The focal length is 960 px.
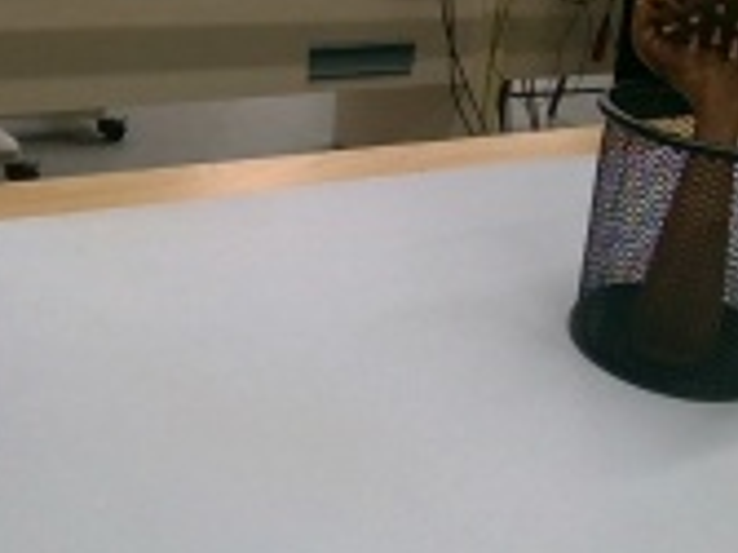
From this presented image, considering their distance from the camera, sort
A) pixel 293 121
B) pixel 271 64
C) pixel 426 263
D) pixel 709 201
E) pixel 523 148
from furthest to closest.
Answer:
pixel 293 121
pixel 271 64
pixel 523 148
pixel 426 263
pixel 709 201

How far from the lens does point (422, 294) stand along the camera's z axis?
1.365 ft

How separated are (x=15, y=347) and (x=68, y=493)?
0.283 ft

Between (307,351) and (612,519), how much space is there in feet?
0.416

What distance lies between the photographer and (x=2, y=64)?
4.584 feet

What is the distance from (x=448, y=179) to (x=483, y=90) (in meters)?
1.303

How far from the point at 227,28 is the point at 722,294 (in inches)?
51.46

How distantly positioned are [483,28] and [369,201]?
1.317 metres

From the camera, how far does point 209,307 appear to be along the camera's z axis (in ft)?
1.277

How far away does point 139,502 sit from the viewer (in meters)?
0.284

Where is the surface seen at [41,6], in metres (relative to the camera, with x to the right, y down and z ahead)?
(-0.486, -0.400, 1.380)

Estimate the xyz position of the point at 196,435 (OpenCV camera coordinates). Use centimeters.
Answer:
(-5.6, 5.1, 31.5)

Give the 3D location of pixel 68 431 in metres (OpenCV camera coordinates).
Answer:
(-0.097, 0.049, 0.310)

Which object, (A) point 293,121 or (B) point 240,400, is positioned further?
(A) point 293,121

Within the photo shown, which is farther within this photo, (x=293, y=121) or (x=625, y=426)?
(x=293, y=121)

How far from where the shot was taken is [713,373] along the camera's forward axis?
14.06 inches

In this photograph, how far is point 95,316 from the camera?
374 mm

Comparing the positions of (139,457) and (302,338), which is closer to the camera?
(139,457)

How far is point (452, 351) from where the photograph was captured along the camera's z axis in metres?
0.376

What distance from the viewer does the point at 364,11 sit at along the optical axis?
162.2 centimetres

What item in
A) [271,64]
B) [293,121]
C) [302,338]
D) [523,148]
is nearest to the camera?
[302,338]

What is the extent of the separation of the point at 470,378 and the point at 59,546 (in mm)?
158

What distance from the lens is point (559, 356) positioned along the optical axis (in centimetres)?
37.9
